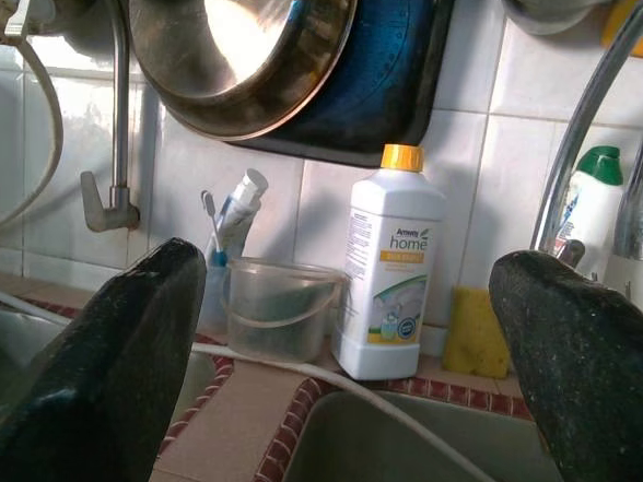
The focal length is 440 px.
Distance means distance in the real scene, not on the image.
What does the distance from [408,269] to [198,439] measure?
0.759 feet

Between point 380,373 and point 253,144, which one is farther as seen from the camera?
point 253,144

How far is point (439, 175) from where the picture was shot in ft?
1.60

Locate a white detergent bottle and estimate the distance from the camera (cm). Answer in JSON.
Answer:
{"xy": [386, 266], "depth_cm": 40.8}

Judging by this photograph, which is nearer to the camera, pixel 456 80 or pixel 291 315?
pixel 291 315

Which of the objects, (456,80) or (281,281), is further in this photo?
(456,80)

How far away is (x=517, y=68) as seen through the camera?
462 millimetres

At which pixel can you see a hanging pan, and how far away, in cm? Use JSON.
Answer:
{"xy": [238, 49], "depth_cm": 41.8}

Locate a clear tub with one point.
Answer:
(275,310)

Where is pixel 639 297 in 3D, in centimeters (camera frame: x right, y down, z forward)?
(31.7, 5.7, 44.2)

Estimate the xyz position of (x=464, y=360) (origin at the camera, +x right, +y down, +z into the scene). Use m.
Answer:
(0.152, 0.127, 0.470)

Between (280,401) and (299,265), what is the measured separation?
187mm

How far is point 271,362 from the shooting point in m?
0.42

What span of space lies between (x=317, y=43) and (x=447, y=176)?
198 millimetres

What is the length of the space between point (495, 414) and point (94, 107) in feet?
1.90

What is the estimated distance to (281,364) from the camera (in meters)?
0.42

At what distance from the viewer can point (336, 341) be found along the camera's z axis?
1.468ft

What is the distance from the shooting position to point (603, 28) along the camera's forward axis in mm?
440

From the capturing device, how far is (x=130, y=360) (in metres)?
0.06

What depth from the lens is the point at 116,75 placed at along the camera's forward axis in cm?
50.4
